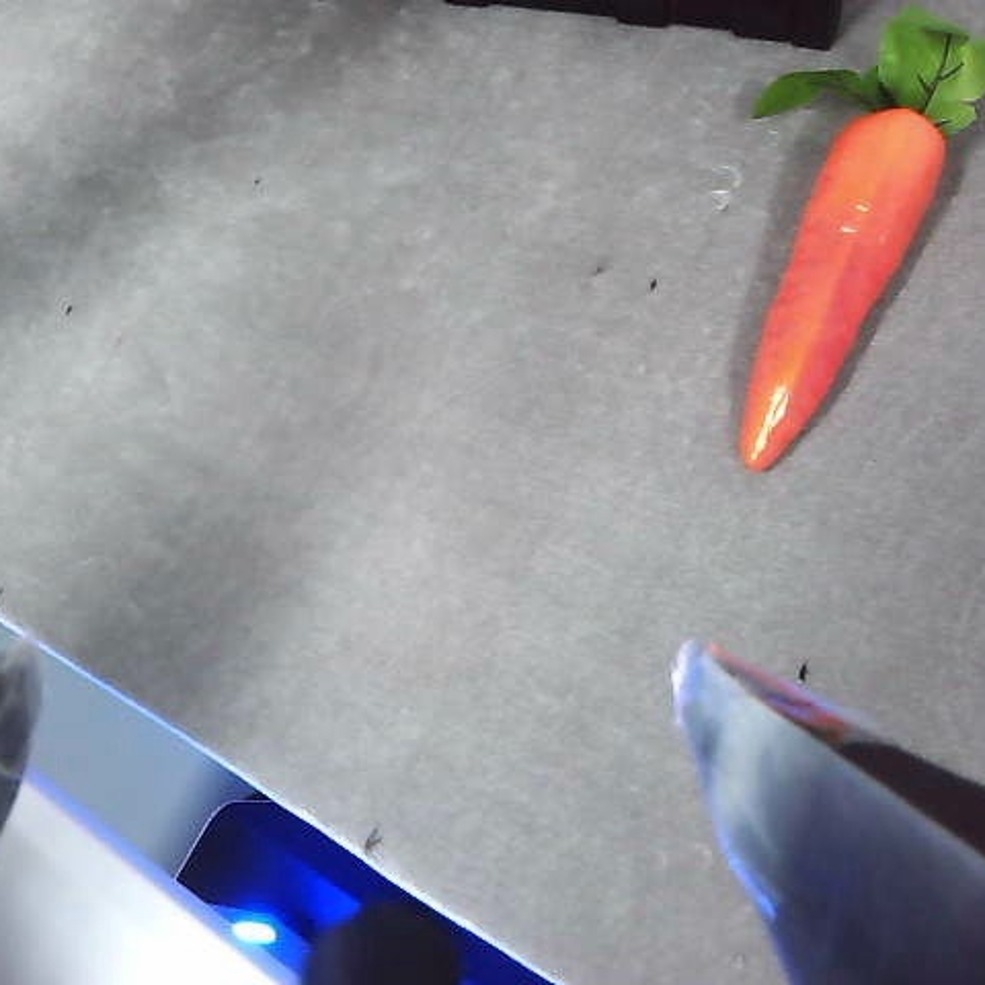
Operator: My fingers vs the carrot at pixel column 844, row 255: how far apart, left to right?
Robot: 169mm to the right
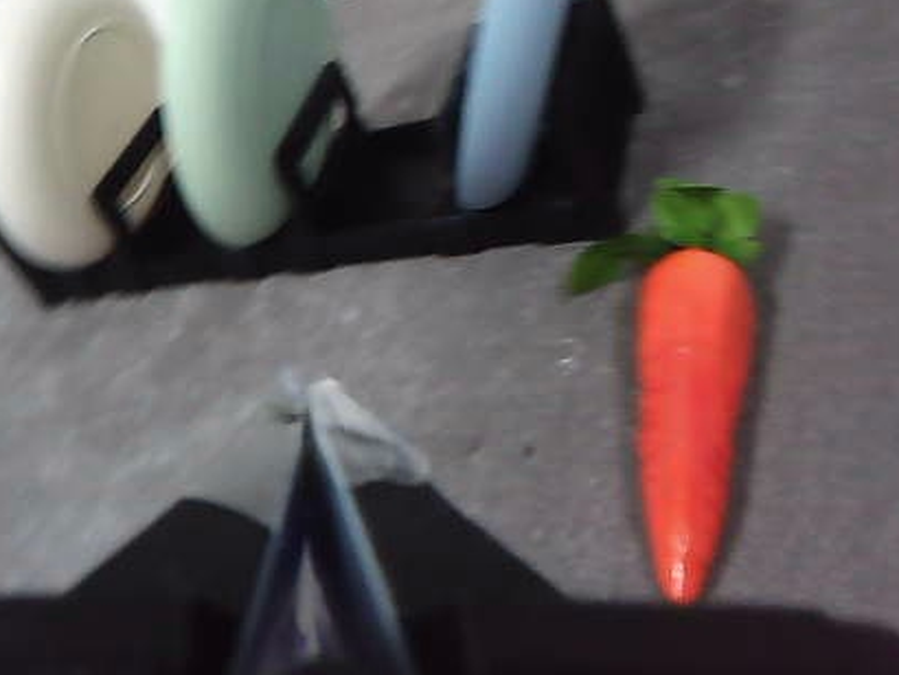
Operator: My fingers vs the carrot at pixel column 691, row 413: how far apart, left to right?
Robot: 135mm to the right
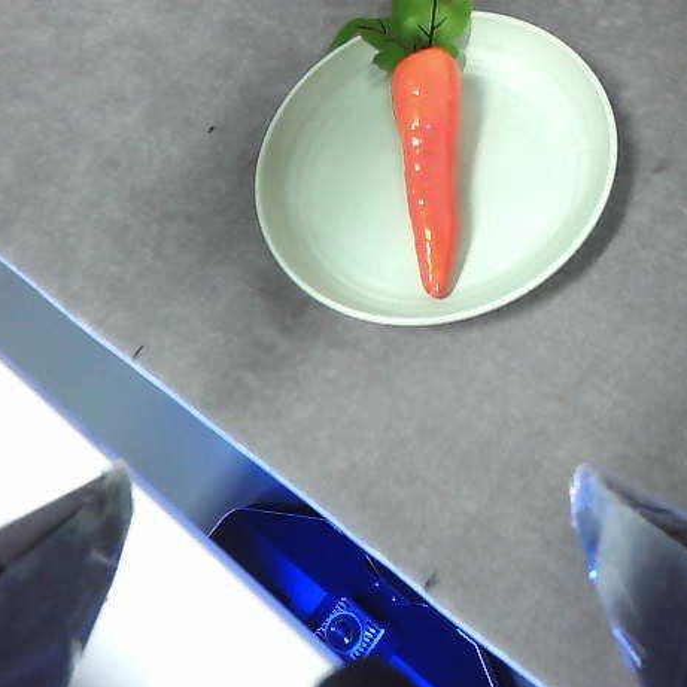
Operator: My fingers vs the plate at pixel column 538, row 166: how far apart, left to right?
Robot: 103mm to the right
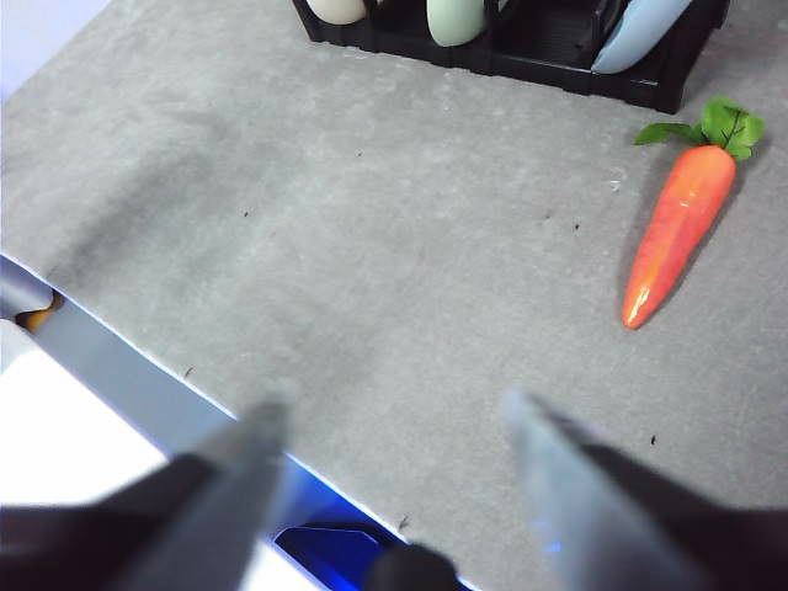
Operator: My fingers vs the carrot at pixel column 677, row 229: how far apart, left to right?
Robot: 182mm to the right
